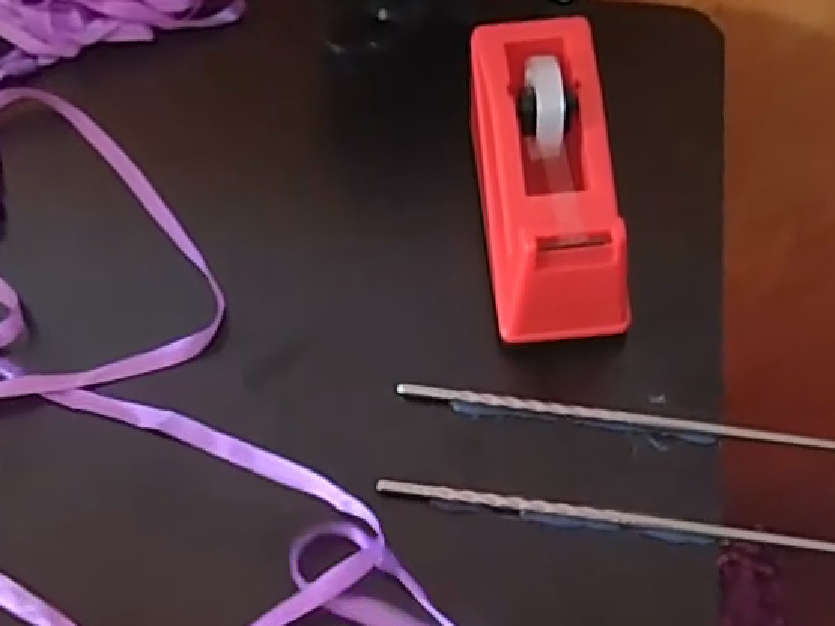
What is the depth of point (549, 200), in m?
0.373
